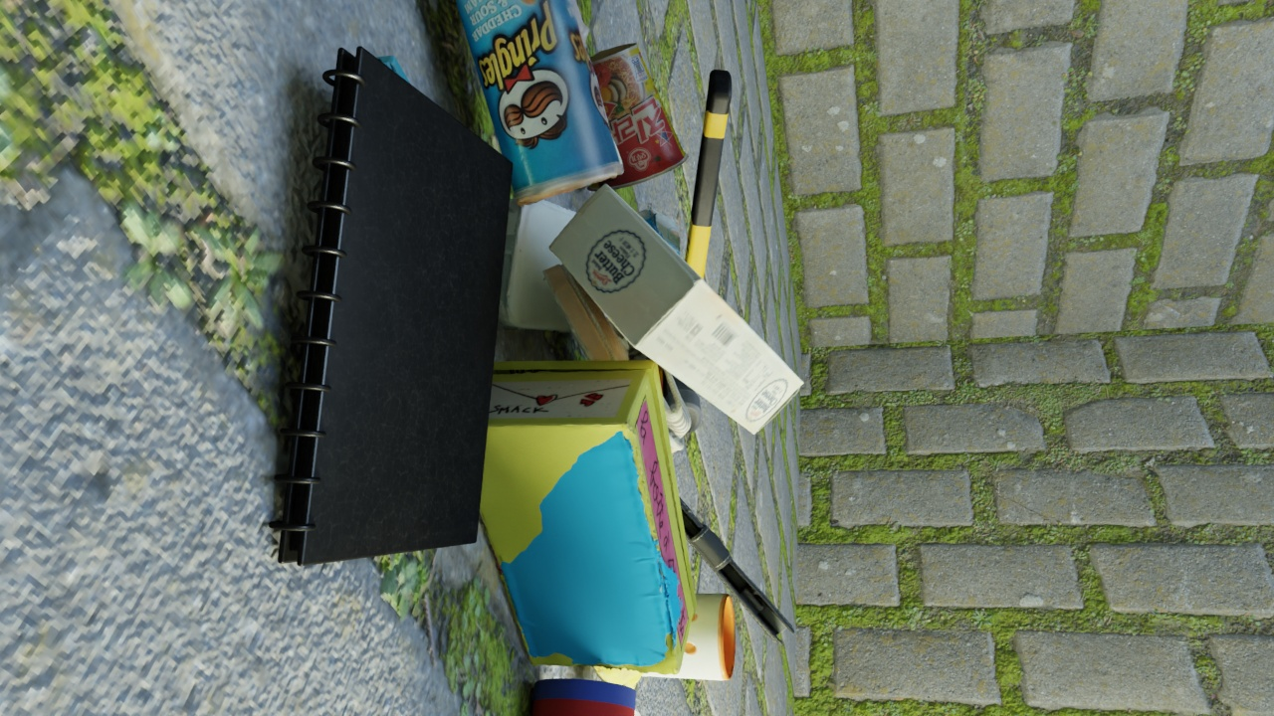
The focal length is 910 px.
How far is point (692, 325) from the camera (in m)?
0.600
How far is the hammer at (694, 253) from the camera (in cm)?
85.2
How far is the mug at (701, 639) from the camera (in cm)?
90.9
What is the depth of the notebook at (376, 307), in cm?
47.1
